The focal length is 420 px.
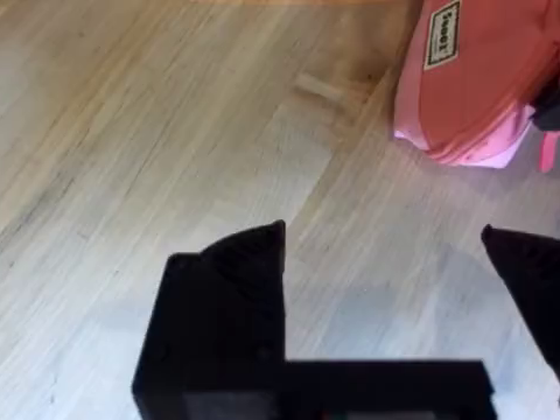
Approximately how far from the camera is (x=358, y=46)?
0.285 meters

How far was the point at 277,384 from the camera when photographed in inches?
4.25

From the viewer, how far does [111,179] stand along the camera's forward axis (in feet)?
0.840

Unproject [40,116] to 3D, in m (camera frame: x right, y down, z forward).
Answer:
(-0.147, -0.057, 0.264)

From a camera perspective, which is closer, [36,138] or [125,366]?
[125,366]

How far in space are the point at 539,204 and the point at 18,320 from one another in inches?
12.34

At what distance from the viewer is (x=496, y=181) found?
265 millimetres

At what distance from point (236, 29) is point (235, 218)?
129mm

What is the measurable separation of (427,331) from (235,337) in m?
0.151

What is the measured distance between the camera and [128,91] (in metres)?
0.270

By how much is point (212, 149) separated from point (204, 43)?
0.243 ft

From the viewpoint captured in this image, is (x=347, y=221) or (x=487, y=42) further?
(x=347, y=221)

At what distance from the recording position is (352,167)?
0.264 m

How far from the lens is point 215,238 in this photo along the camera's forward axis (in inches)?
9.83

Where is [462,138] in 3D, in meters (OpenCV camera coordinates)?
(0.095, -0.037, 0.220)

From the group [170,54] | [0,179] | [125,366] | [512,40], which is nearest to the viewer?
[512,40]

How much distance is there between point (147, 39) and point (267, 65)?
0.080m

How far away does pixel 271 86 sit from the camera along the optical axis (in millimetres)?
275

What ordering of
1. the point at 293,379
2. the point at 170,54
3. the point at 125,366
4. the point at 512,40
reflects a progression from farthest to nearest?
the point at 170,54 > the point at 125,366 > the point at 512,40 > the point at 293,379

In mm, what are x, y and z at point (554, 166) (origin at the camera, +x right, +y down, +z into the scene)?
(176, -28, 269)

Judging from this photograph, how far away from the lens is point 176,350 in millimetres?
126

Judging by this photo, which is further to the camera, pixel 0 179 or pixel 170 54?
pixel 170 54

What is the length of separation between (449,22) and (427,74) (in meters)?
0.030
